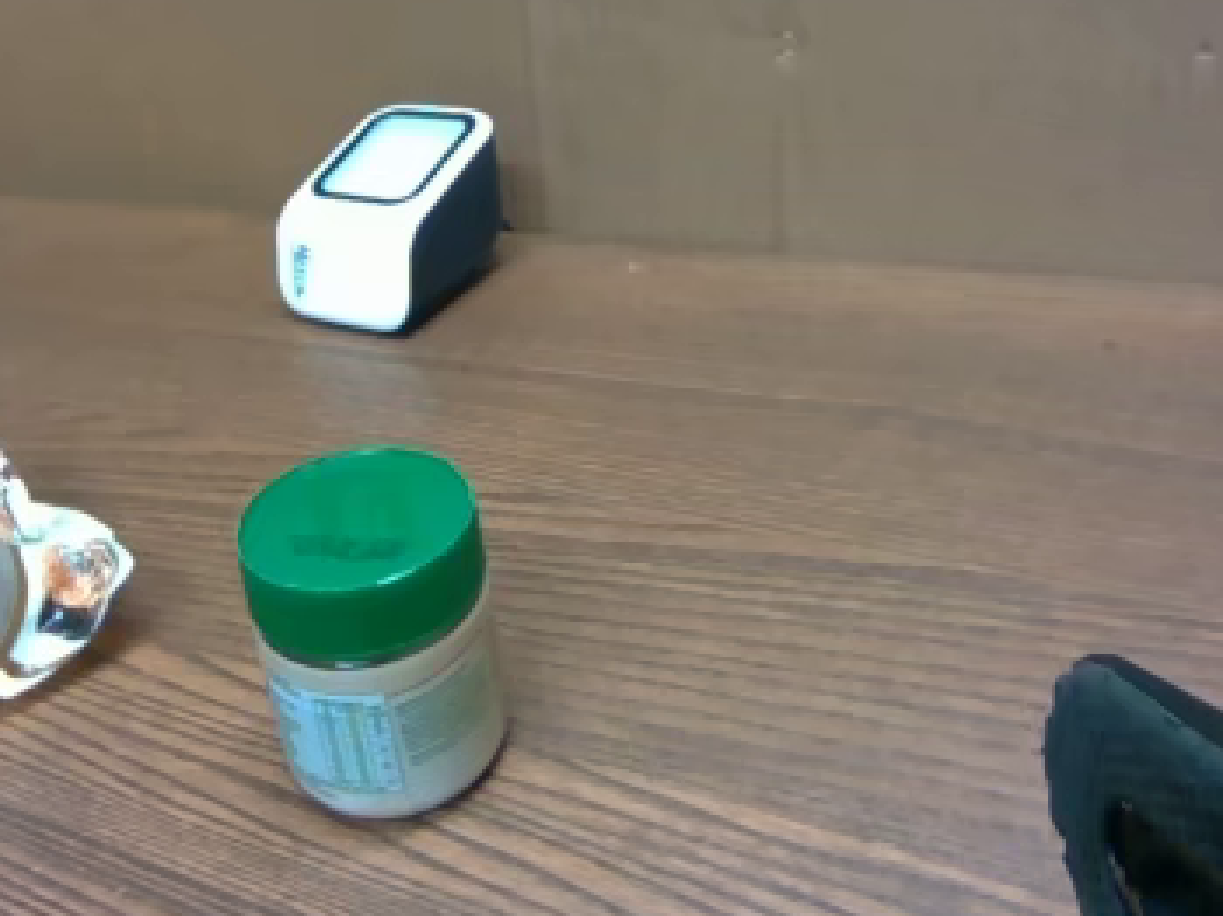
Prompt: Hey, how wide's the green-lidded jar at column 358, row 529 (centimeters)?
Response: The physical width of the green-lidded jar at column 358, row 529 comes out to 6.0 cm.

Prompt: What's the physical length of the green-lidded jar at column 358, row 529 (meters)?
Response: The object referred to as the green-lidded jar at column 358, row 529 is roughly 0.101 m long.

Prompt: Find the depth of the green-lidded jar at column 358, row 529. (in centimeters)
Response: The camera is separated from the green-lidded jar at column 358, row 529 by 30.5 cm.

